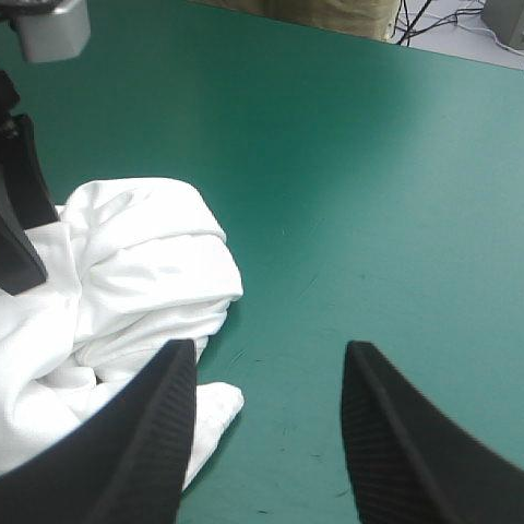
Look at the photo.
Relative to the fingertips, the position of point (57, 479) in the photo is lower.
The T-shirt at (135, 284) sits 22.3 centimetres from the gripper's fingertips.
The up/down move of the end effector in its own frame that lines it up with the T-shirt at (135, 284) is 7.1 centimetres down.
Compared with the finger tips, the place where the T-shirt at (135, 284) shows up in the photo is higher.
